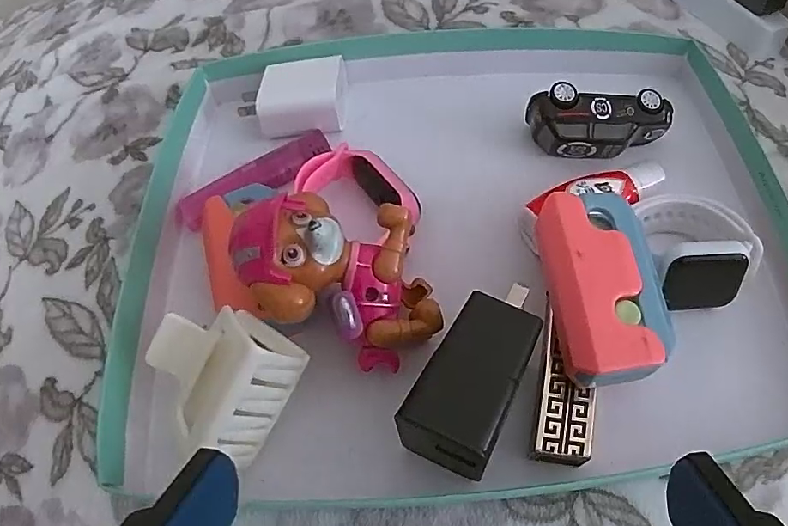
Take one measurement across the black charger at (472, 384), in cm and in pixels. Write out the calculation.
Physical size ~ 2.8 cm
Edges: (426, 364), (512, 401)
Size in the image = sqrt((512 - 426)**2 + (401 - 364)**2) = 94 px
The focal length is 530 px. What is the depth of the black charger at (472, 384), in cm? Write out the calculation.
Depth = focal length * physical size / size in the image = 530 * 2.8 / 94 = 15.8 cm
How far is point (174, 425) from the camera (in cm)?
17.0
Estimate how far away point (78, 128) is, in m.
0.276
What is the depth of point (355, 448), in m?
0.183
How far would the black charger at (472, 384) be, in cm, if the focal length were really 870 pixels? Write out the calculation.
Depth = focal length * physical size / size in the image = 870 * 2.8 / 94 = 25.9 cm
